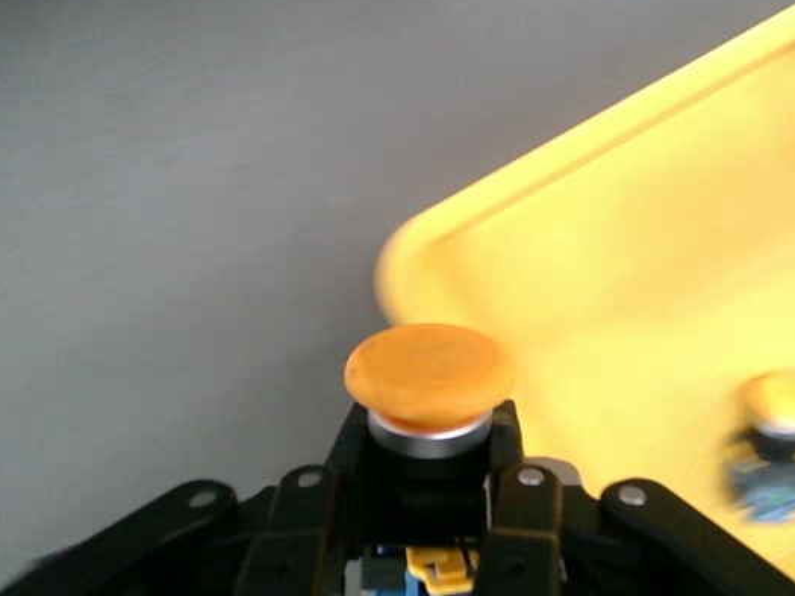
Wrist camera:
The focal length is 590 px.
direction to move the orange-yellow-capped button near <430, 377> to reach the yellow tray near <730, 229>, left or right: right
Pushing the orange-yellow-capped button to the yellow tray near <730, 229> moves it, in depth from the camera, farther
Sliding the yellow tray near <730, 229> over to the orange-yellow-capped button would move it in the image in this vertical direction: down.
